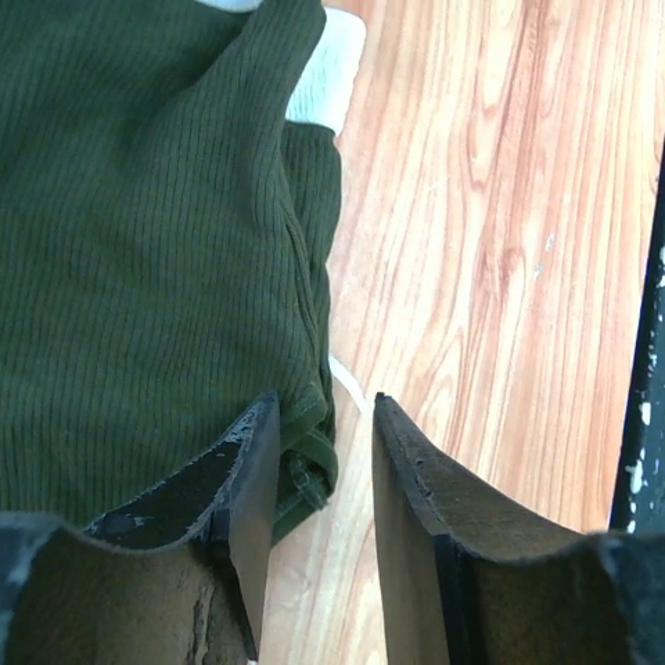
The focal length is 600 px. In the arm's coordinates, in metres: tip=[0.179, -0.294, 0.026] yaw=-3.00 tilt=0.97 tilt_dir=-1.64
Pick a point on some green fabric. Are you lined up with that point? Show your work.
Green fabric: at (38, 194)
Going straight down, the gripper lands at: (321, 407)
Error right in the image ≈ -0.070 m
Error up in the image ≈ 0.050 m
Image right, in the arm's axes = (cos(yaw), sin(yaw)) = (cos(-3.00), sin(-3.00)) = (-0.990, -0.141)
Image up, in the arm's axes = (-sin(yaw), cos(yaw)) = (0.141, -0.990)
Move = error right × image right + error up × image up = -0.070 × (-0.990, -0.141) + 0.050 × (0.141, -0.990) = (0.076, -0.040) m
Goal = tip + move = (0.179, -0.294) + (0.076, -0.040) = (0.255, -0.334) m
Distance to move = √(0.076² + (-0.040)²) = 0.086 m
Lined up (within 0.02 m)? 0.086 ≥ 0.02, so no
